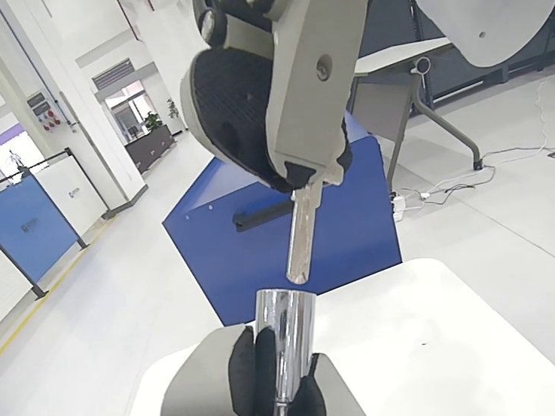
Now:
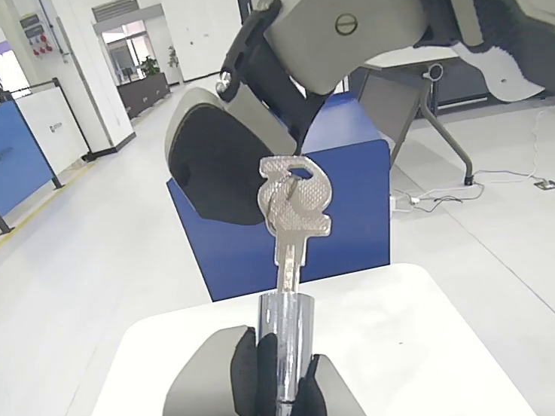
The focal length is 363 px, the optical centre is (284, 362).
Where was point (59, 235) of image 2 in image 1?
[88, 291]
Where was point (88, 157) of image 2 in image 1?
[107, 214]
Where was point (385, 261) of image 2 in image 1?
[397, 260]
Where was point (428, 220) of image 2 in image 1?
[442, 212]
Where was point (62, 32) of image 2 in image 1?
[66, 104]
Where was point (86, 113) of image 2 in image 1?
[99, 175]
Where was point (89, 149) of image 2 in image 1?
[107, 207]
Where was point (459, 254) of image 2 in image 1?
[481, 240]
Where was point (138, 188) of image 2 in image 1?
[156, 235]
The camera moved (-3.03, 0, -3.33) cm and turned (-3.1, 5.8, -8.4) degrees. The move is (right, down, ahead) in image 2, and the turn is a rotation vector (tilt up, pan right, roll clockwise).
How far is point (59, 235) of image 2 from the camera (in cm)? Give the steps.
Match in image 1: (88, 291)
Lens distortion: too large to triangulate
Depth by eye ≈ 311.5 cm
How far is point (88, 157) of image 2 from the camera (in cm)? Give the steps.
Match in image 1: (107, 214)
Lens distortion: too large to triangulate
Depth by eye ≈ 536.2 cm
